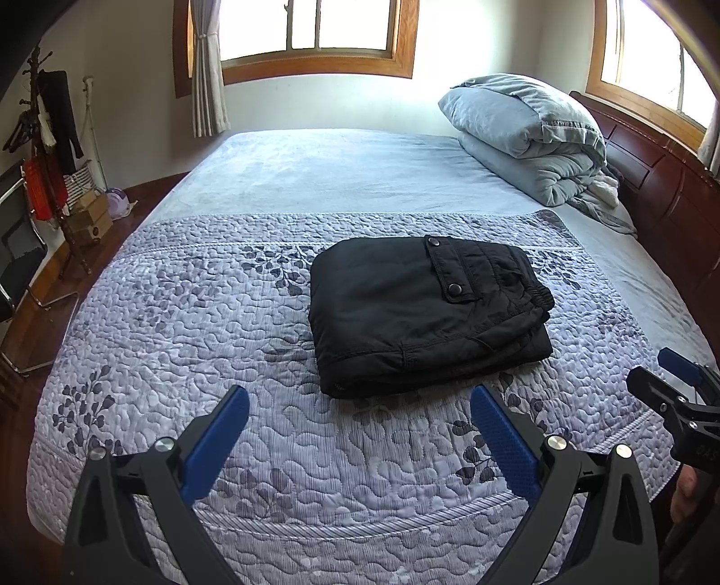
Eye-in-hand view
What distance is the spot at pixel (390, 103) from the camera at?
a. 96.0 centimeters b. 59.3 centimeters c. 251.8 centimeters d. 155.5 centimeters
d. 155.5 centimeters
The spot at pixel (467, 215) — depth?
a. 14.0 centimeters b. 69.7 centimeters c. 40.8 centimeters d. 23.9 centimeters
b. 69.7 centimeters
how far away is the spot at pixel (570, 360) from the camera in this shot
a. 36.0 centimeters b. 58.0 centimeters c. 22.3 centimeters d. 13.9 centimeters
a. 36.0 centimeters
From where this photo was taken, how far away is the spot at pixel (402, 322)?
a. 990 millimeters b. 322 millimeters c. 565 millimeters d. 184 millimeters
b. 322 millimeters
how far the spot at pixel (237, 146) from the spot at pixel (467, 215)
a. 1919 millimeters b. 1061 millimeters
b. 1061 millimeters
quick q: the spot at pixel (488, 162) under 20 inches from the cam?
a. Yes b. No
b. No
